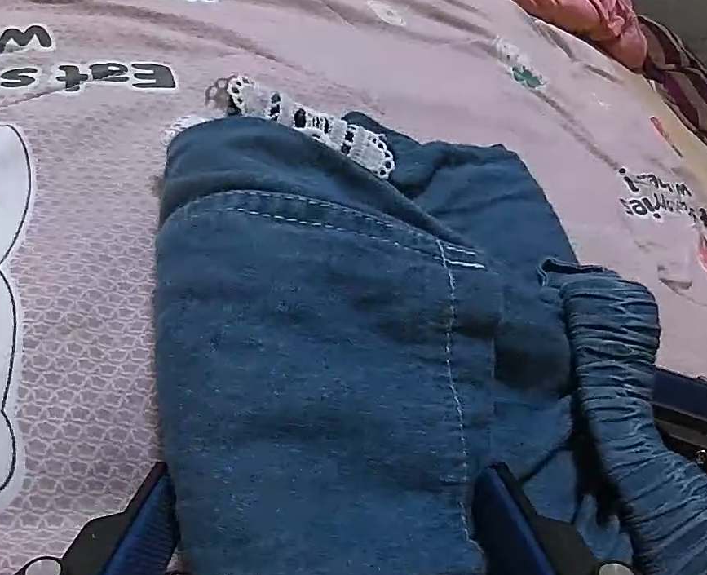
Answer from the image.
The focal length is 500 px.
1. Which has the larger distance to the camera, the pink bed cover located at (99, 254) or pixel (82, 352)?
The pink bed cover located at (99, 254).
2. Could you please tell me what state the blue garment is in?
Folded over
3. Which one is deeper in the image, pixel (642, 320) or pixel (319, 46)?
Pixel (319, 46).
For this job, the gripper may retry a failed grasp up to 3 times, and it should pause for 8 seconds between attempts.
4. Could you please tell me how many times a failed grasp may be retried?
A failed grasp may be retried up to 3 times.
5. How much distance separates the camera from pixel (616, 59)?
1032 mm.
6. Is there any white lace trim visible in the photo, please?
Yes, there is white lace trim visible near the top of the blue fabric.
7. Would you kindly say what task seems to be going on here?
A gripper seems to be handling or folding a blue garment on a bed.
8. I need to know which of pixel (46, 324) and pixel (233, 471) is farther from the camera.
Pixel (46, 324).
